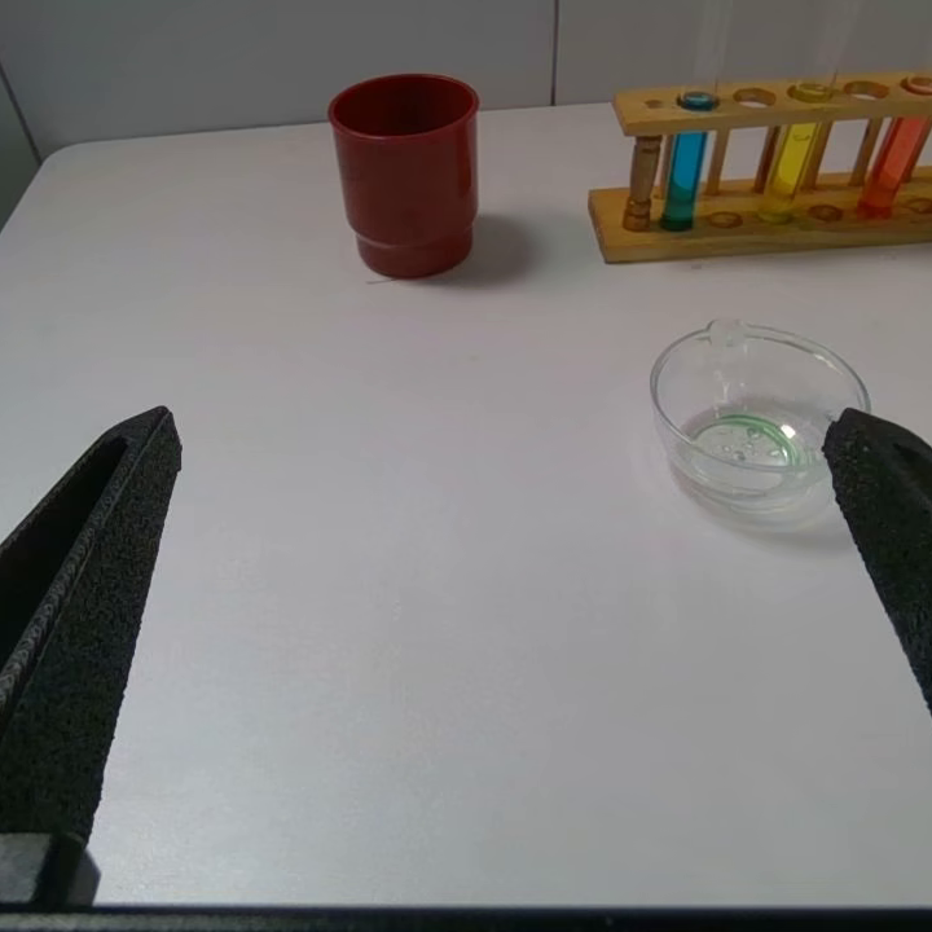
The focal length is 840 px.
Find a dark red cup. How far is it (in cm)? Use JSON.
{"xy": [403, 174], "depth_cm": 43.6}
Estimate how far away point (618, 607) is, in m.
0.33
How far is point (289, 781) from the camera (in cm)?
28.9
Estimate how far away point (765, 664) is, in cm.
30.8
